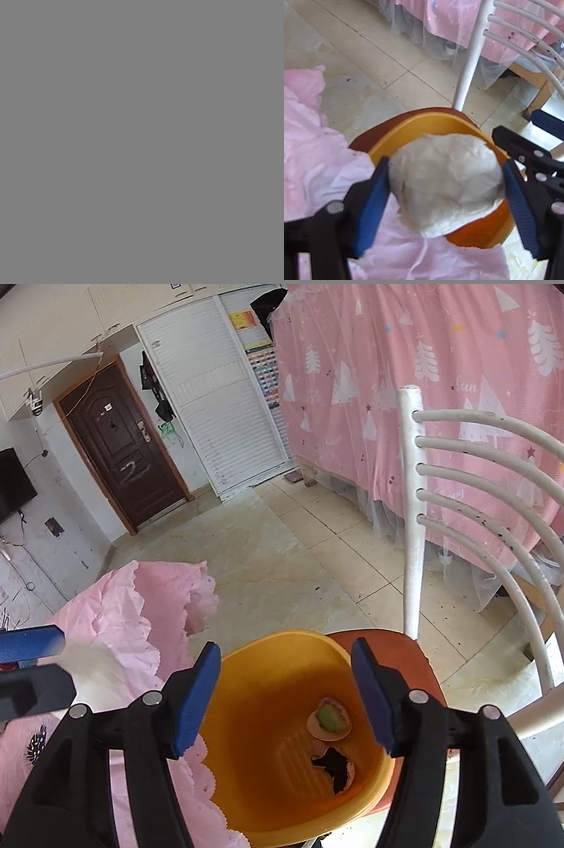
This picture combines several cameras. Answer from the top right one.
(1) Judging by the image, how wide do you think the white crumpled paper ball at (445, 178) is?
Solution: about 5.0 cm
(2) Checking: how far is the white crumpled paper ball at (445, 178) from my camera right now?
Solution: about 9.1 cm
